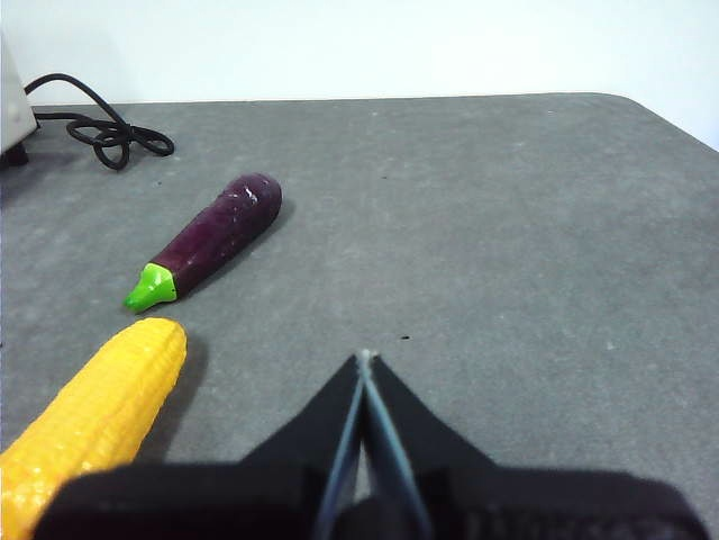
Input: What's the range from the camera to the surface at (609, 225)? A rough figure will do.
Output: 17 in
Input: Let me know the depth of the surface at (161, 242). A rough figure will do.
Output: 16 in
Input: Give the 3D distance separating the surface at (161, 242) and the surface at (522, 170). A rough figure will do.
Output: 14 in
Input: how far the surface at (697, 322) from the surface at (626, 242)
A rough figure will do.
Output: 4 in
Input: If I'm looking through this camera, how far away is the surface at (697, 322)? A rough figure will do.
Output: 13 in
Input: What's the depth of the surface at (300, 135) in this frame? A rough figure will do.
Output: 24 in
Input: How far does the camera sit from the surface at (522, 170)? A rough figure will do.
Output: 20 in
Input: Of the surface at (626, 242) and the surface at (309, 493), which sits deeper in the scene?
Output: the surface at (626, 242)
